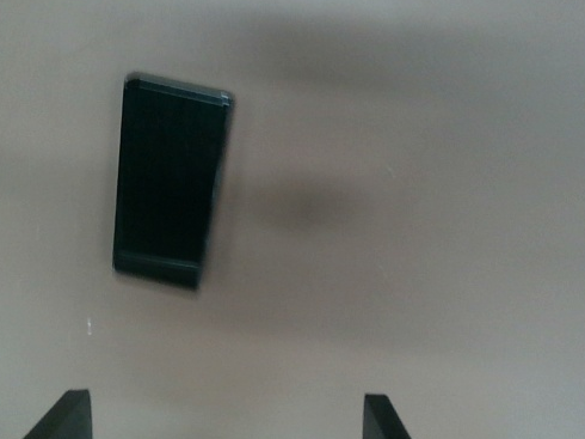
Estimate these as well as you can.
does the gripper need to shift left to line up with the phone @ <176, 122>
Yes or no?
Yes.
